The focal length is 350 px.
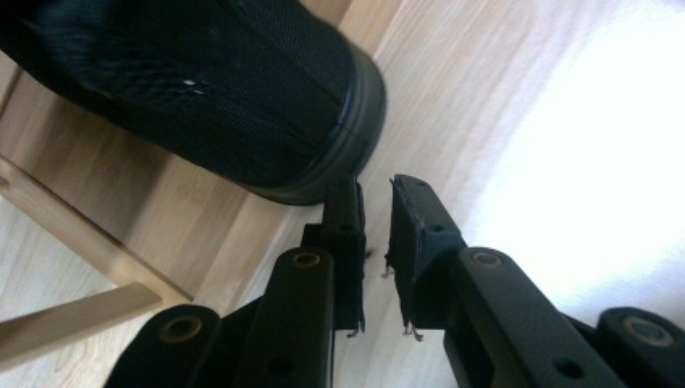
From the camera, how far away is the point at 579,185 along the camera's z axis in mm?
157

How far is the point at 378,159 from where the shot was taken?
7.04 inches

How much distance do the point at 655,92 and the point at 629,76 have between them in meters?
0.012

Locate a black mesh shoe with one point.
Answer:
(218,89)

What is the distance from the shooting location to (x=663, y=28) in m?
0.151

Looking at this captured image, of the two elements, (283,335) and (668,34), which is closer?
(283,335)

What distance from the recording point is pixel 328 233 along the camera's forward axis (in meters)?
0.080

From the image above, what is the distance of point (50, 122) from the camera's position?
0.225 m

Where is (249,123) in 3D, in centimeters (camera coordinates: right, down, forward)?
(-2.8, -2.1, 10.5)

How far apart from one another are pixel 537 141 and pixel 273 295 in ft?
0.487

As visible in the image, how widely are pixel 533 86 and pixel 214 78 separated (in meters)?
0.143

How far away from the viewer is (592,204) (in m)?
0.156

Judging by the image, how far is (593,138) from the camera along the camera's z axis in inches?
6.15

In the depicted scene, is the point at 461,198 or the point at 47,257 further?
the point at 47,257

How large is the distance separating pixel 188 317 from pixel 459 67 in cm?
16.1

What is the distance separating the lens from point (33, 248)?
0.231 meters

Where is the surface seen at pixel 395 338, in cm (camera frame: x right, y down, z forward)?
(2.6, 7.2, 17.5)

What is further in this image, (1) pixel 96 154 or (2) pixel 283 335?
(1) pixel 96 154
